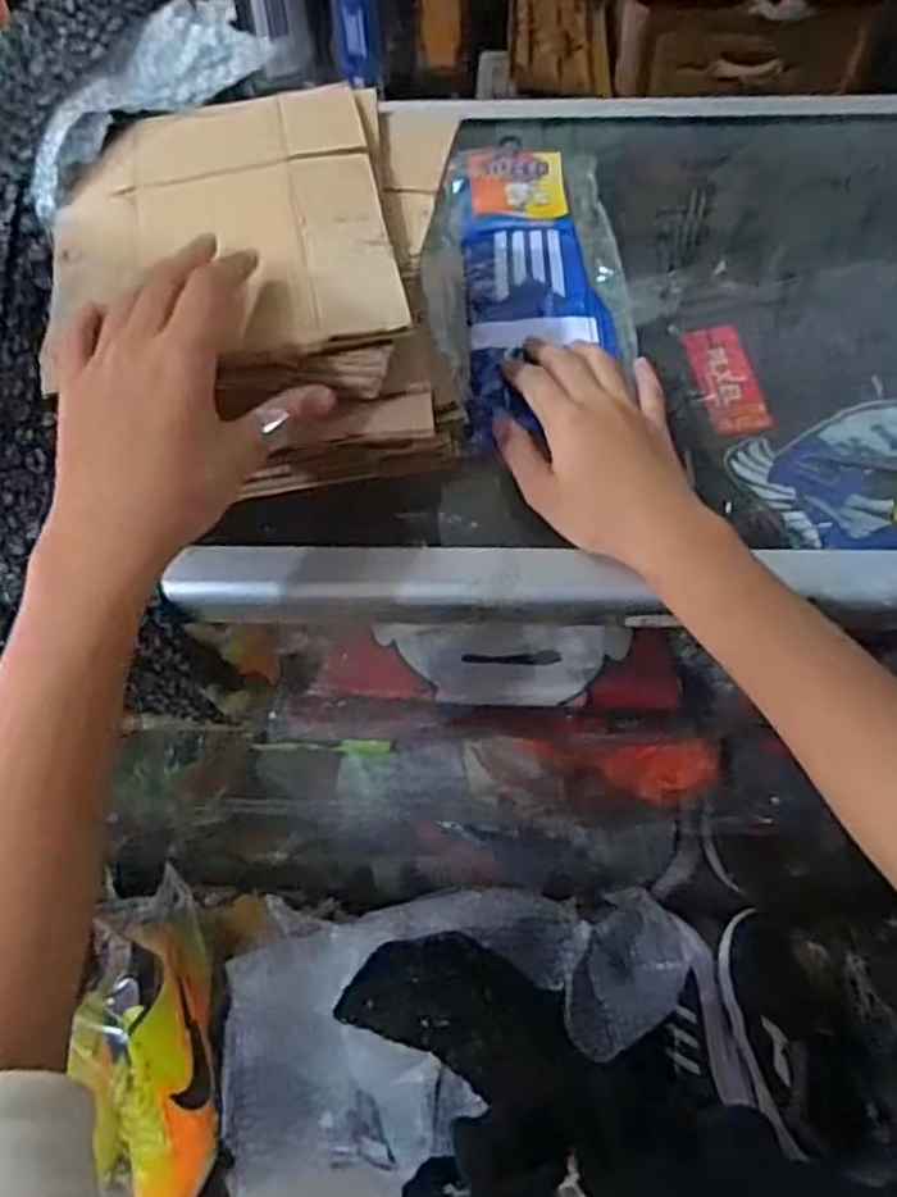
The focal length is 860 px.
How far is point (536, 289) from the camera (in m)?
0.523
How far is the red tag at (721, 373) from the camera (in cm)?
62.0
